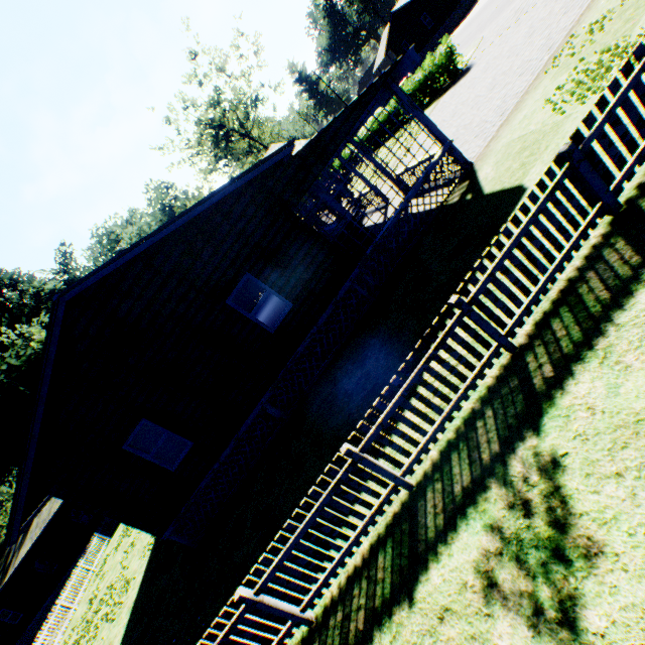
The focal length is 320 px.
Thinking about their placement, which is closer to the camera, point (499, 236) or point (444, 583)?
point (444, 583)

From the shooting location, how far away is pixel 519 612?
2.97m

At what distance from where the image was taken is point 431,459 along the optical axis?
4754 millimetres

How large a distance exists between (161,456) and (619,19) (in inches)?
745

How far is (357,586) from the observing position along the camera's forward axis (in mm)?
4535

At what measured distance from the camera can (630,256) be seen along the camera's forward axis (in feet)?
13.4

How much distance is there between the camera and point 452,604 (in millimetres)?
3453

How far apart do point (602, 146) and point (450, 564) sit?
5760mm

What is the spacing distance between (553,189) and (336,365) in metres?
6.53

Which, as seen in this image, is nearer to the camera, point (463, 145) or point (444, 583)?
point (444, 583)

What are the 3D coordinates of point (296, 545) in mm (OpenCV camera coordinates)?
(-364, 3161, 4566)

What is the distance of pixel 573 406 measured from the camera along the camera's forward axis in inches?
142

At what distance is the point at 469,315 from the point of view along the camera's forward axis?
4371mm

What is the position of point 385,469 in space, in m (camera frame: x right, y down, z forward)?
(0.89, 2.07, 4.54)

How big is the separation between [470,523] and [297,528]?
2.27 metres

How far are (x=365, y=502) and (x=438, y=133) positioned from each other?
32.0 feet

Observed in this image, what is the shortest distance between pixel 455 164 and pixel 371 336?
20.9 ft

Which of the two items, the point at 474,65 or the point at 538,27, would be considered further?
the point at 474,65

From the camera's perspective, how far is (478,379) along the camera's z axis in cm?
491

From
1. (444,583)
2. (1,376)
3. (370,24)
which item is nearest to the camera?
(444,583)

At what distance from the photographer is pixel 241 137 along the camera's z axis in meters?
48.8

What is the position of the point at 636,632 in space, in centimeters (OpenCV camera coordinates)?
(231, 228, 237)

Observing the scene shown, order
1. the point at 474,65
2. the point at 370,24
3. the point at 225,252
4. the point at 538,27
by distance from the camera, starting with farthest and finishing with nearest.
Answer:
the point at 370,24 > the point at 474,65 > the point at 538,27 > the point at 225,252
